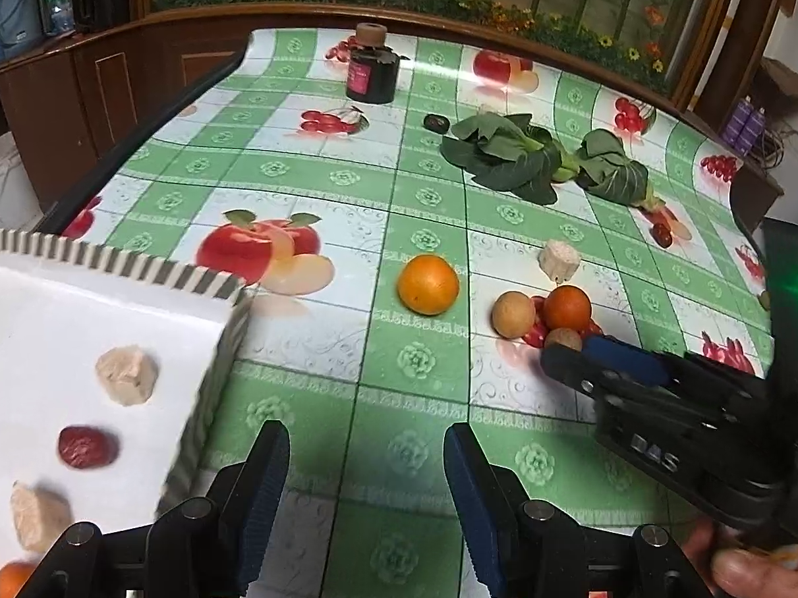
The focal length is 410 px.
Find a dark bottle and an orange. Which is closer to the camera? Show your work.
Dark bottle: at (375, 65), depth ≈ 36.7 cm
Orange: at (426, 285), depth ≈ 21.7 cm
Depths: 21.7 < 36.7
Answer: orange
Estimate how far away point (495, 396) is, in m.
0.21
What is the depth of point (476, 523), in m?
0.08
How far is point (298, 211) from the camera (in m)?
0.28
